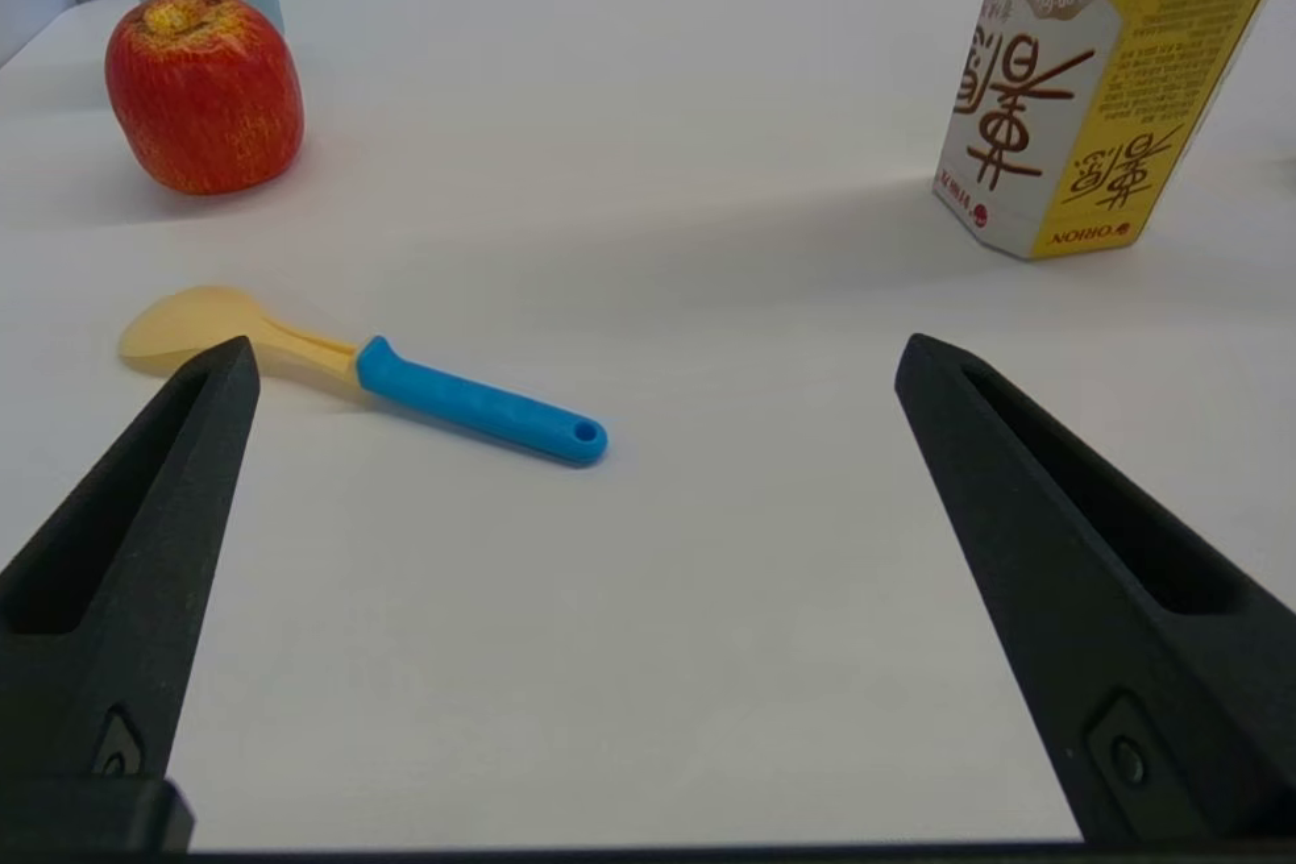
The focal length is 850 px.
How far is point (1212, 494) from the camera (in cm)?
21.2
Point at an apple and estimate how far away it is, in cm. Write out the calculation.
Pixel: (199, 69)
Edges: (115, 114), (293, 69)
Span in the image = sqrt((293 - 115)^2 + (114 - 69)^2) = 184 px
True span: about 7.3 cm
Depth = focal length * true span / span in the image = 850 * 7.3 / 184 = 33.7 cm
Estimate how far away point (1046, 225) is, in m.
0.278
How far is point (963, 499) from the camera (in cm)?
10.5
